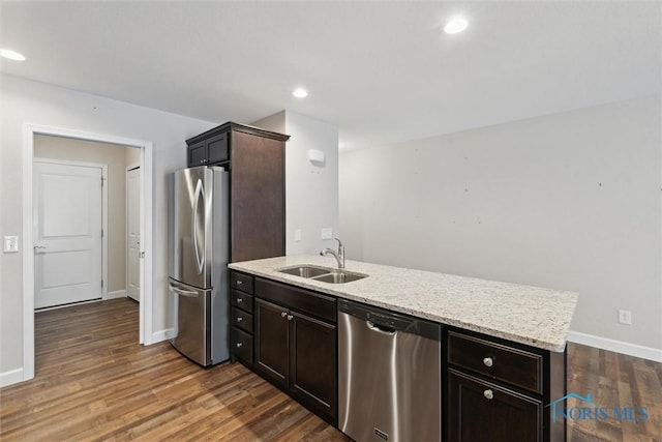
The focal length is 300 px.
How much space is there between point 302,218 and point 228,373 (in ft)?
5.51

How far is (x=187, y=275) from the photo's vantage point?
286 cm

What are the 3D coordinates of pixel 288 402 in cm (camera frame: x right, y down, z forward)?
(-31, 131, 221)

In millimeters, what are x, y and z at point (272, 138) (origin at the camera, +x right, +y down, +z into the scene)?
(-602, -852, 3129)

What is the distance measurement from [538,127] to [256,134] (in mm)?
3164

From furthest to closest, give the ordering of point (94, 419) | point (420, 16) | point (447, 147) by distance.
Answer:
1. point (447, 147)
2. point (94, 419)
3. point (420, 16)

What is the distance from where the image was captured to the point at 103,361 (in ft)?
9.21

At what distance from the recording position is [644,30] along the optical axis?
1.85 meters

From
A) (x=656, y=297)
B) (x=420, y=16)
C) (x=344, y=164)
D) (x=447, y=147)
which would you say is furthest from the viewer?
(x=344, y=164)

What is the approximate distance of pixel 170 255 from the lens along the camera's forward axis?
317 centimetres

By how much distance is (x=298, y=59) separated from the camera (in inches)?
87.3

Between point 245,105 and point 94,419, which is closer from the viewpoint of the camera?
point 94,419

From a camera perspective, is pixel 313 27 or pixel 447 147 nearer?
pixel 313 27

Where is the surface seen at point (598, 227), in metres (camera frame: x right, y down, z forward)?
(2.76, 0.06, 3.13)

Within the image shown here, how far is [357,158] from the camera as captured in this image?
5.41m

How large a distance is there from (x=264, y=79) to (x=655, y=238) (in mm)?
3882

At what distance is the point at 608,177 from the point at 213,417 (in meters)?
4.14

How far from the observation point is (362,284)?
2.00m

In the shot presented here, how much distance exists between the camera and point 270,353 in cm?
237

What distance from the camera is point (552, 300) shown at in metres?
1.62

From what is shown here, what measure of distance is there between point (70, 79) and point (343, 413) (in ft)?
10.8

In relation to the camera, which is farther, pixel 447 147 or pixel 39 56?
pixel 447 147

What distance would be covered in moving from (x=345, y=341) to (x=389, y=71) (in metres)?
2.03
